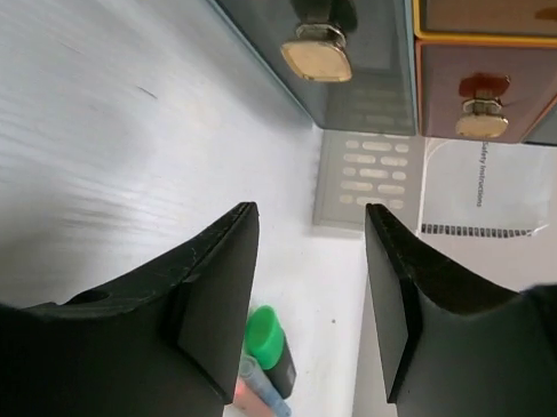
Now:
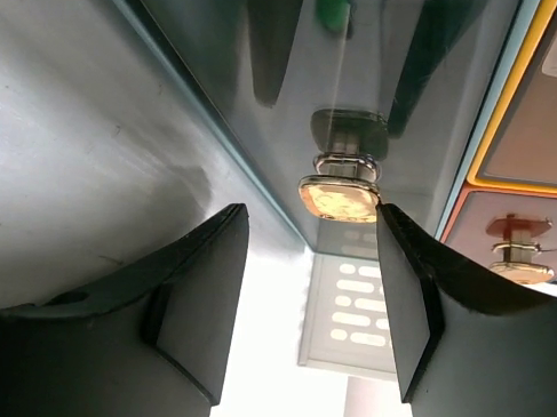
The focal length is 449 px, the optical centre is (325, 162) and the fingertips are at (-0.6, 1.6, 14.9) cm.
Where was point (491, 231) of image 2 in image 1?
[459, 91]
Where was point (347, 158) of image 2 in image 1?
[318, 24]
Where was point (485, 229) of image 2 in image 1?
[454, 89]
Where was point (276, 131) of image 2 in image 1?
[271, 11]
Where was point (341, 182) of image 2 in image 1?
[315, 44]
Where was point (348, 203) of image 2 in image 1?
[323, 64]
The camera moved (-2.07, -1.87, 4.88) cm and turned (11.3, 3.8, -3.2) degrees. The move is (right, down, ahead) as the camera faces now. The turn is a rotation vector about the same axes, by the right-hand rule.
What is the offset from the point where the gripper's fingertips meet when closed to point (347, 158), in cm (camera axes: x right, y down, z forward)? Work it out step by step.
In image 1: (318, 24)
Lens distortion: small
Corrected for the turn = (318, 24) rotated by (-11.3, -3.8, 3.2) degrees = (294, 115)
Disparity in x = 294 - 347 = -53 px
Pixels from centre = 294 - 325 = -31 px
Depth = (focal length * move right - pixels from centre * move ahead) / disparity = (449 * (-2.07) - (-31) * 4.88) / (-53) = (-929.43 - (-151.28)) / (-53) = -778.15 / (-53) = 14.7 cm
Right of the camera = (x - centre x) * depth / focal length = (347 - 325) * 14.7 / 449 = 0.7 cm
Down from the camera = (y - centre y) * depth / focal length = (158 - 162) * 14.7 / 449 = -0.1 cm
Offset = (right, down, depth) - fingertips = (0.7, -0.1, 14.7) - (-0.6, 1.6, 14.9) = (1.3, -1.7, -0.2) cm
Is that point where the fingertips would close? maybe
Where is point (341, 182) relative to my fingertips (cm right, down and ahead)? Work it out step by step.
In image 1: (315, 44)
Lens distortion: small
Corrected for the turn = (315, 44) rotated by (-11.3, -3.8, 3.2) degrees = (290, 134)
Disparity in x = 290 - 341 = -51 px
Pixels from centre = 290 - 325 = -35 px
Depth = (focal length * move right - pixels from centre * move ahead) / disparity = (449 * (-2.07) - (-35) * 4.88) / (-51) = (-929.43 - (-170.8)) / (-51) = -758.63 / (-51) = 14.9 cm
Right of the camera = (x - centre x) * depth / focal length = (341 - 325) * 14.9 / 449 = 0.5 cm
Down from the camera = (y - centre y) * depth / focal length = (182 - 162) * 14.9 / 449 = 0.7 cm
Offset = (right, down, depth) - fingertips = (0.5, 0.7, 14.9) - (-0.6, 1.6, 14.9) = (1.1, -0.9, 0.0) cm
Is that point where the fingertips would close? maybe
